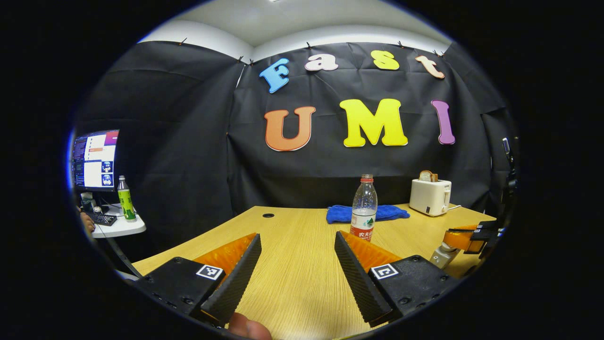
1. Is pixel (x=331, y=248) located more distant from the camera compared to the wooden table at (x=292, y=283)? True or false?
true
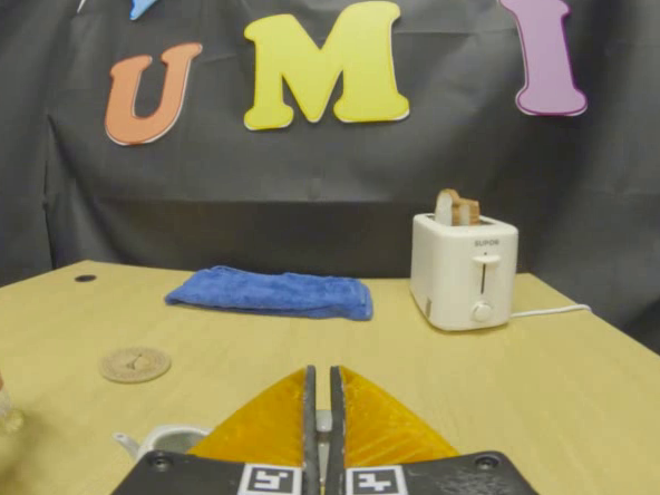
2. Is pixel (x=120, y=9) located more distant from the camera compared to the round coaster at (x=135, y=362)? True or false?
true
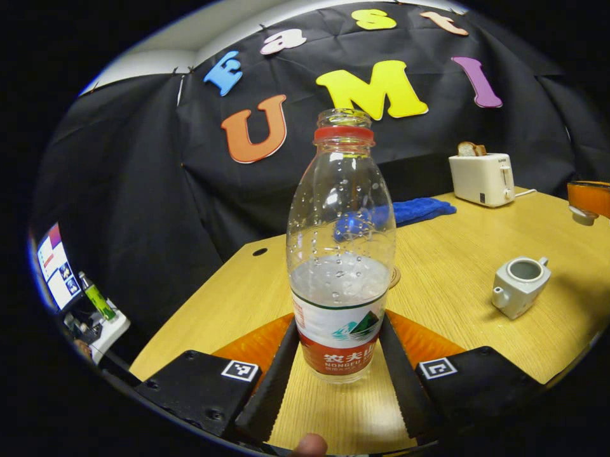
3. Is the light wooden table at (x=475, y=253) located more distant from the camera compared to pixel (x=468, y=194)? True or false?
false
